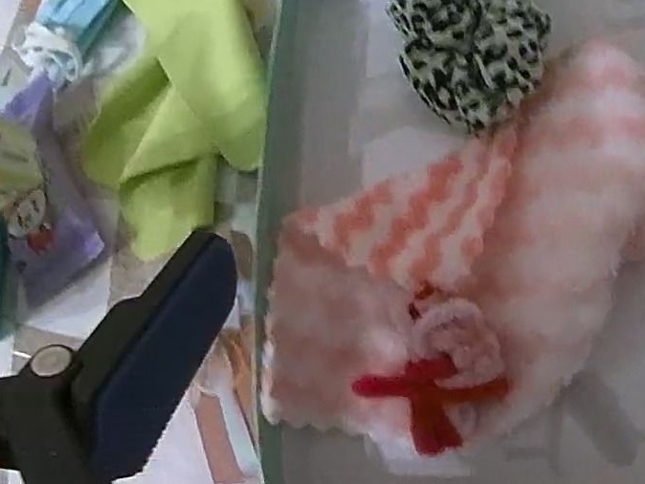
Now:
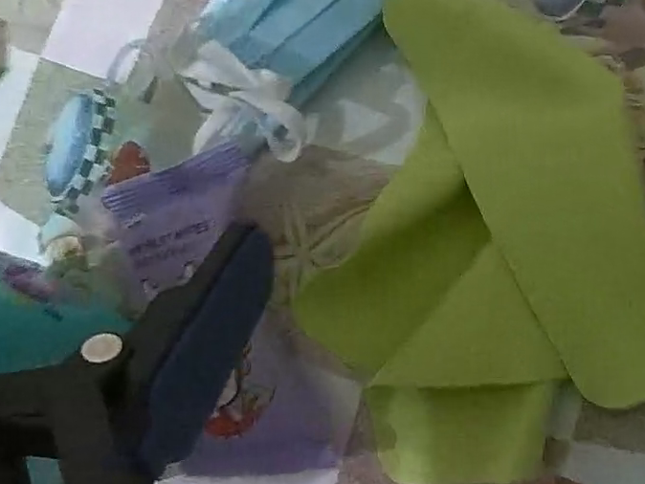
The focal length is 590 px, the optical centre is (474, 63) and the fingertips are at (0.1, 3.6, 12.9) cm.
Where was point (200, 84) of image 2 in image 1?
[28, 52]
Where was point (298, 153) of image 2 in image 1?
[77, 73]
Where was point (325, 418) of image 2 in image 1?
[102, 230]
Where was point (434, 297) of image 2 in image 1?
[147, 129]
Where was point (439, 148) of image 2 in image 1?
[147, 51]
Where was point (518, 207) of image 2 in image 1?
[183, 66]
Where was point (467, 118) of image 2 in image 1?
[158, 29]
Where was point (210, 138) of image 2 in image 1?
[33, 80]
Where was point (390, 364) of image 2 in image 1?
[123, 172]
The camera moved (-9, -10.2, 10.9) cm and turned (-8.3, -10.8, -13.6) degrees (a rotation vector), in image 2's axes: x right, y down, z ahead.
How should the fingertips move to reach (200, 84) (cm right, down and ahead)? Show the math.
Same point in image 1: (28, 52)
Lens distortion: too large to triangulate
Depth ≈ 17.7 cm
Right of the camera ≈ -8.9 cm
Down from the camera ≈ 0.7 cm
Offset = (right, down, depth) - fingertips = (-8.9, 0.7, 17.7) - (0.1, 3.6, 12.9) = (-9.0, -2.9, 4.8) cm
Would closing now pinch that exact spot? no
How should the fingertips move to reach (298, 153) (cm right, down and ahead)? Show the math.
Same point in image 1: (77, 73)
Lens distortion: too large to triangulate
Depth ≈ 16.9 cm
Right of the camera ≈ -5.3 cm
Down from the camera ≈ 2.7 cm
Offset = (right, down, depth) - fingertips = (-5.3, 2.7, 16.9) - (0.1, 3.6, 12.9) = (-5.4, -0.9, 4.0) cm
Would closing now pinch that exact spot? no
